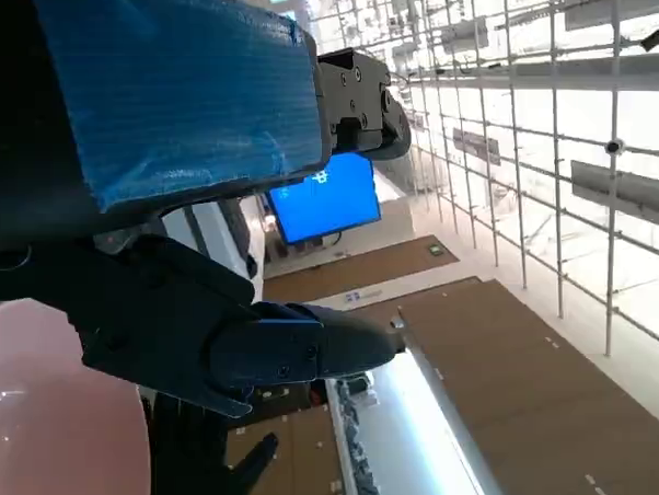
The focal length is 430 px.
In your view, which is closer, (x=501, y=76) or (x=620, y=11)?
(x=620, y=11)

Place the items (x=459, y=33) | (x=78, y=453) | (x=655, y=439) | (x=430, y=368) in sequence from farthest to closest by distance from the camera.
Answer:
(x=459, y=33), (x=430, y=368), (x=655, y=439), (x=78, y=453)

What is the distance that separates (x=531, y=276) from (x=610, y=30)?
199.3 cm

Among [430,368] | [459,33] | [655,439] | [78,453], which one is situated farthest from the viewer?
[459,33]

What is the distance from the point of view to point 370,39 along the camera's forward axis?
15.894 ft

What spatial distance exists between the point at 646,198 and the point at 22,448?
3.149 metres

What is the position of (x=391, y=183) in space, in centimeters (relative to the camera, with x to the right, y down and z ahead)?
(77.6, -80.2, 538.9)

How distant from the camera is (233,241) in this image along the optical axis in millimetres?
1221

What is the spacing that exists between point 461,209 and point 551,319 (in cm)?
181.0

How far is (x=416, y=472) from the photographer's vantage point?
2.376 metres

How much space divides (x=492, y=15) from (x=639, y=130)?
156.5 centimetres

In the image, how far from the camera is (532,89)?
3338mm

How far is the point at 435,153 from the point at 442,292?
1.923 meters

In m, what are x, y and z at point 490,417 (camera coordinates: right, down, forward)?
(0.947, 0.998, 2.487)

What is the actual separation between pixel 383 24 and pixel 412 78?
677mm

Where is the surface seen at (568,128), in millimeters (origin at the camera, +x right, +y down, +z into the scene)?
(1723, -856, 3065)

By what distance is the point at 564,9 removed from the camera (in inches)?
106.65

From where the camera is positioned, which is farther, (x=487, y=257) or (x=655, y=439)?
(x=487, y=257)

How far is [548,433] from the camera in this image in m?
2.310

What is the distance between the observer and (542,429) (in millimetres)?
2335

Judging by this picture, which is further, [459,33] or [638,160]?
[459,33]

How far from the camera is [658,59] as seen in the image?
221.0cm

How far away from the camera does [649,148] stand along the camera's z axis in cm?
247.3
